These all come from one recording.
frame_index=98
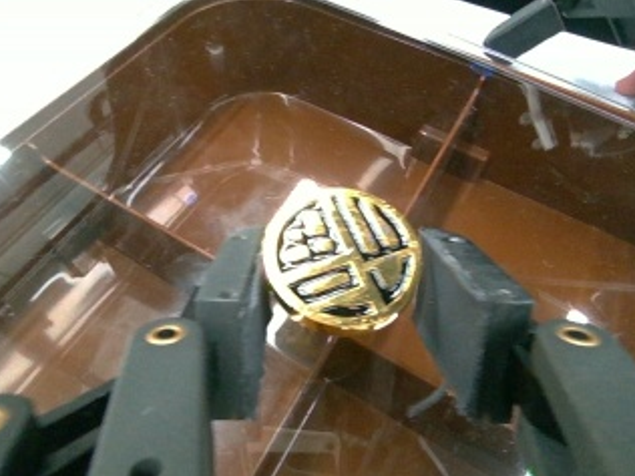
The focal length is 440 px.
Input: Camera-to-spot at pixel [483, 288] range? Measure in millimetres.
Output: 75 mm
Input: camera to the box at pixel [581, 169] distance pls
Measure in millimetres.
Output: 186 mm
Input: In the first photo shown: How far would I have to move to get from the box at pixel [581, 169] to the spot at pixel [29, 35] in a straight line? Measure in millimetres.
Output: 331 mm
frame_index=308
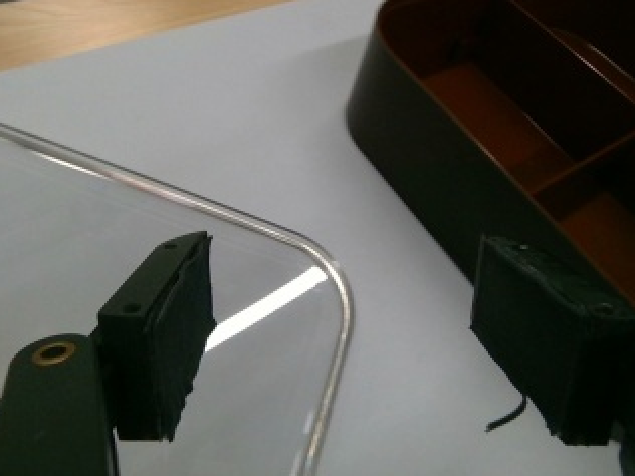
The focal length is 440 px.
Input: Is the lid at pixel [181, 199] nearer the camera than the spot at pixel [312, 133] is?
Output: yes
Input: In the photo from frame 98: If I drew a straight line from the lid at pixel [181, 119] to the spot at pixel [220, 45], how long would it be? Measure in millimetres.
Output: 40 mm
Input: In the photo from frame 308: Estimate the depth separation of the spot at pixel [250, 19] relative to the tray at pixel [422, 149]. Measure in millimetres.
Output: 86 mm
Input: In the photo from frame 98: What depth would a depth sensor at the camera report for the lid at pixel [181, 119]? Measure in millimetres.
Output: 215 mm
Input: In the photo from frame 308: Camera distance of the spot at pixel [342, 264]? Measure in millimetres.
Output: 219 mm
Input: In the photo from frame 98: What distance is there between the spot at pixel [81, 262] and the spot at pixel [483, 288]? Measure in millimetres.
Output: 168 mm
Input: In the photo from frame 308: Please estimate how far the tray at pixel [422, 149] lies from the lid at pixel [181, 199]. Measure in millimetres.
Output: 123 mm
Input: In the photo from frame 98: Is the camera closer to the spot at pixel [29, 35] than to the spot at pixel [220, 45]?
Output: no
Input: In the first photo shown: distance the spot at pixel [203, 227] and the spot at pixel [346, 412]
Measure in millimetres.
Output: 100 mm
